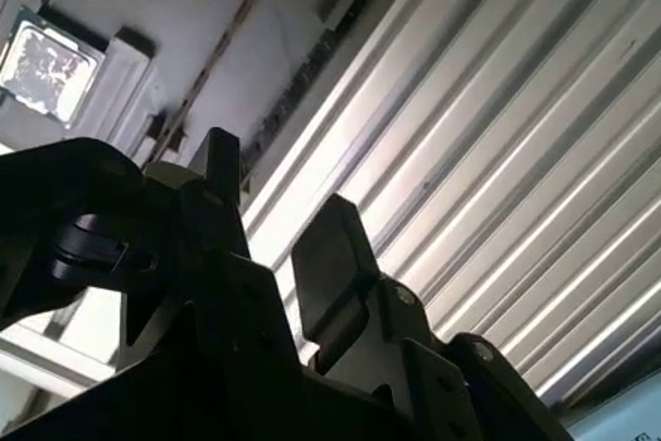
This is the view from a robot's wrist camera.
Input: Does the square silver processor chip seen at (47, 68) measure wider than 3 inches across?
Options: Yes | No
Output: No
